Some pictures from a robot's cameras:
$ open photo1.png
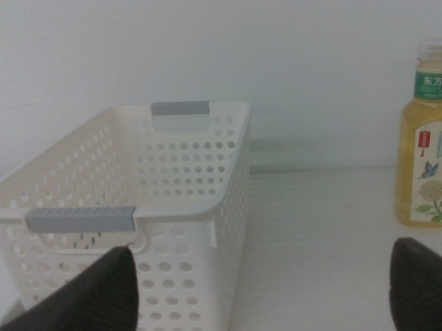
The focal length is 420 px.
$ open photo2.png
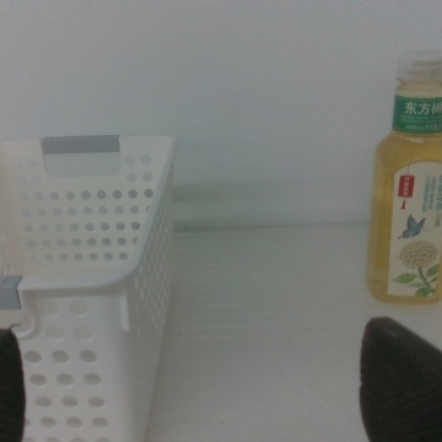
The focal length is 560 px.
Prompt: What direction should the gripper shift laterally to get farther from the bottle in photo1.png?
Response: left

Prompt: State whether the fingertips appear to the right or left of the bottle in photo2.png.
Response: left

